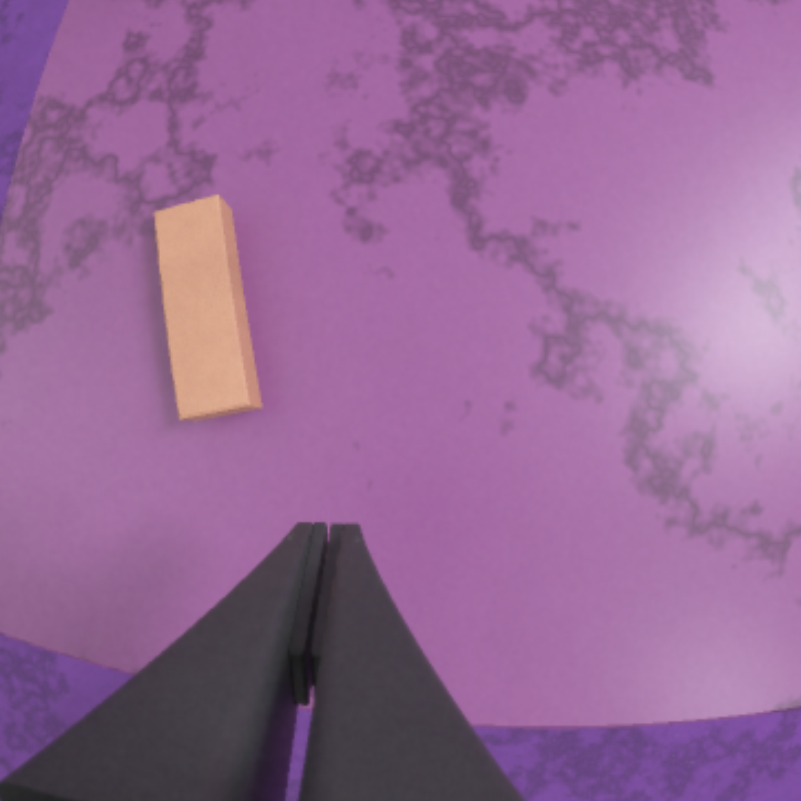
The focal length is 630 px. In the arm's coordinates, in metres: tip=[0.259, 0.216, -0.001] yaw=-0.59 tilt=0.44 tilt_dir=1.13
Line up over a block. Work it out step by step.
Block: pixel (204, 310)
Spot straight below the gripper: (374, 500)
Gap right in the image ≈ -0.055 m
Gap up in the image ≈ 0.058 m
Image right, in the arm's axes = (cos(yaw), sin(yaw)) = (cos(-0.59), sin(-0.59)) = (0.831, -0.556)
Image up, in the arm's axes = (-sin(yaw), cos(yaw)) = (0.556, 0.831)
Move = gap right × image right + gap up × image up = -0.055 × (0.831, -0.556) + 0.058 × (0.556, 0.831) = (-0.013, 0.079) m
New position = tip + move = (0.259, 0.216) + (-0.013, 0.079) = (0.246, 0.295) m
Distance to move = √((-0.013)² + 0.079²) = 0.080 m
Lined up already (within 0.02 m)? 0.080 ≥ 0.02, so no
